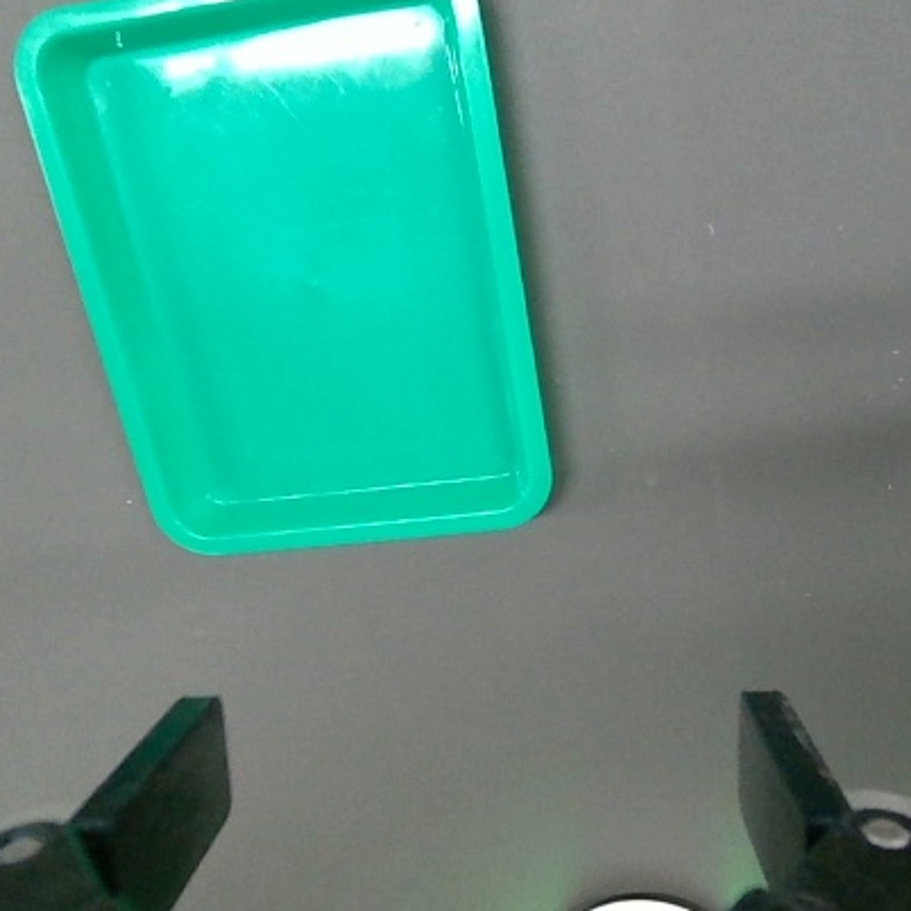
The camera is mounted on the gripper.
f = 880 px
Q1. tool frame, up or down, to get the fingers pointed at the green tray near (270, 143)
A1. It's up.

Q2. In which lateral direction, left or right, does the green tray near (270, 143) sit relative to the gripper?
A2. Left, that's it.

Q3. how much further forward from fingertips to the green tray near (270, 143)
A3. Estimated 36.6 cm.

